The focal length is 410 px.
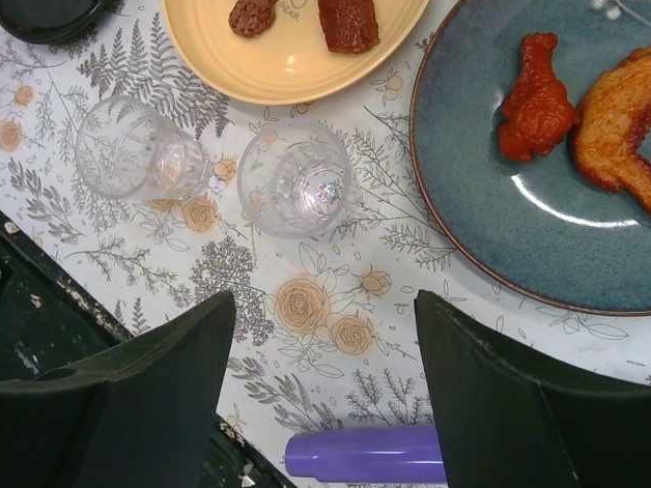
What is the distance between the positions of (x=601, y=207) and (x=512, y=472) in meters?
0.20

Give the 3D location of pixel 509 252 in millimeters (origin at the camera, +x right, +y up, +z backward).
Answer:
(104, -5, -230)

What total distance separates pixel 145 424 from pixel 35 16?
1.361 feet

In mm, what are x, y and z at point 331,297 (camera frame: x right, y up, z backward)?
(4, -37, -281)

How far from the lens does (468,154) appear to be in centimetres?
24.4

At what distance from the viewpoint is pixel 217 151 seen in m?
0.31

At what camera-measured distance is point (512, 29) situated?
0.24m

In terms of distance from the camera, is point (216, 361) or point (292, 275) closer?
point (216, 361)

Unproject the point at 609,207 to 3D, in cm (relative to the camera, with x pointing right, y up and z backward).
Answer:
(15.8, 2.0, -22.5)

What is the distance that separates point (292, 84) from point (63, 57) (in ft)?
0.73

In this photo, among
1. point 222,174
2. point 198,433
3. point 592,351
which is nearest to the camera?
point 198,433

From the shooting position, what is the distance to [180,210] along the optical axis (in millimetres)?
317

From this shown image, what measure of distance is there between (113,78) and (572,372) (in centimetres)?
38.0

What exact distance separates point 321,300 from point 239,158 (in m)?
0.12

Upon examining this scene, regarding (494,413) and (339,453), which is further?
(339,453)

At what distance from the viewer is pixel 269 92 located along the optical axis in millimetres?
284

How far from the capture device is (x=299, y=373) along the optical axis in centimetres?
28.7

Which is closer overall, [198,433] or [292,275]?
[198,433]

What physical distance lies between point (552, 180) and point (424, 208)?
0.246 ft

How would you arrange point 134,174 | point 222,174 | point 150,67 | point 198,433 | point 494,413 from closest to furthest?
point 494,413 < point 198,433 < point 134,174 < point 222,174 < point 150,67

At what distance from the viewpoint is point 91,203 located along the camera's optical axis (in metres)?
0.34

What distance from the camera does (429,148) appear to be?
241 mm

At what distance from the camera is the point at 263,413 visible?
0.965 ft
